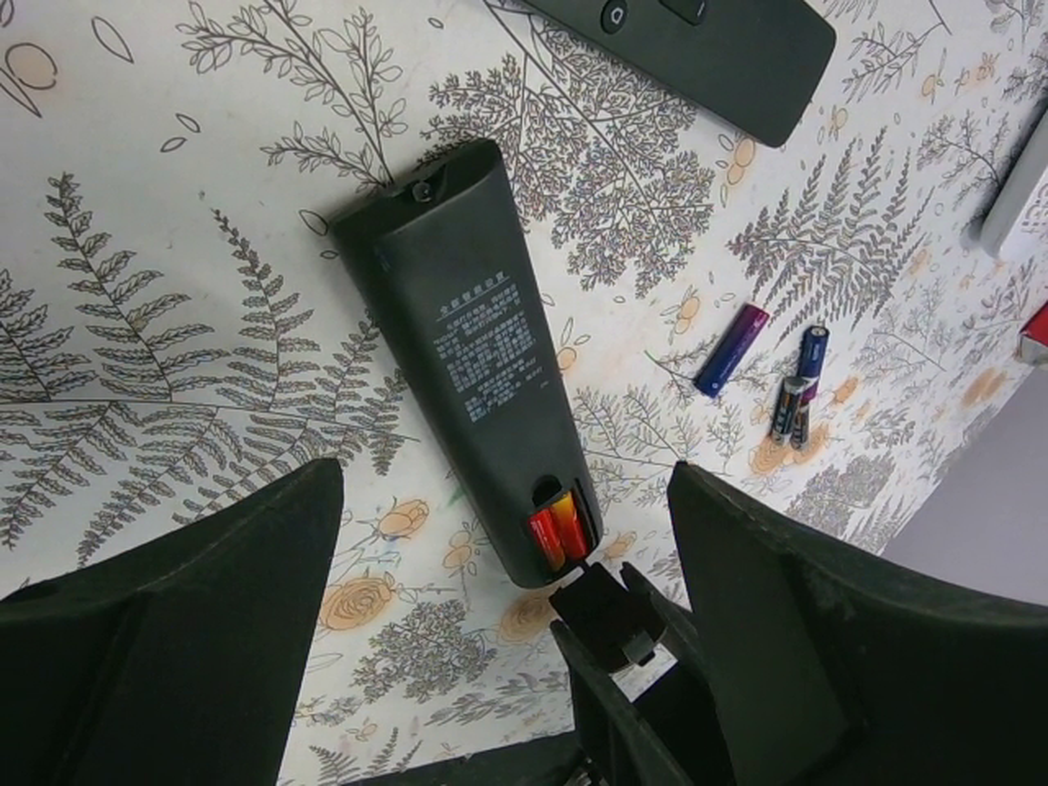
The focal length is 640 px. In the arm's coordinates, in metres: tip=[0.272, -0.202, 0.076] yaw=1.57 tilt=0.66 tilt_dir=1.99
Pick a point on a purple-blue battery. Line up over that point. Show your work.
Purple-blue battery: pixel (750, 320)
Where the gripper would land: (408, 380)
Gap right in the picture ≈ 0.157 m
Gap up in the picture ≈ -0.028 m, ignoring height (the point only appears above the landing spot because of the viewpoint)
Picture right, in the arm's axes = (cos(yaw), sin(yaw)) = (cos(1.57), sin(1.57)) = (0.001, 1.000)
Picture up, in the arm's axes = (-sin(yaw), cos(yaw)) = (-1.000, 0.001)
Move = gap right · picture right + gap up · picture up = 0.157 · (0.001, 1.000) + (-0.028) · (-1.000, 0.001) = (0.028, 0.157) m
Goal = tip + move = (0.272, -0.202) + (0.028, 0.157) = (0.300, -0.045) m
Length of the move = √(0.028² + 0.157²) = 0.159 m
Lined up to begin with (within 0.02 m)? 0.159 ≥ 0.02, so no
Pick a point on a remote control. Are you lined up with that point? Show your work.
Remote control: pixel (744, 58)
Where the gripper would land: (408, 380)
Gap right in the picture ≈ 0.110 m
Gap up in the picture ≈ 0.075 m
Picture right, in the arm's axes = (cos(yaw), sin(yaw)) = (cos(1.57), sin(1.57)) = (0.001, 1.000)
Picture up, in the arm's axes = (-sin(yaw), cos(yaw)) = (-1.000, 0.001)
Move = gap right · picture right + gap up · picture up = 0.110 · (0.001, 1.000) + 0.075 · (-1.000, 0.001) = (-0.075, 0.110) m
Goal = tip + move = (0.272, -0.202) + (-0.075, 0.110) = (0.197, -0.092) m
Length of the move = √((-0.075)² + 0.110²) = 0.133 m
Lined up (within 0.02 m)? 0.133 ≥ 0.02, so no
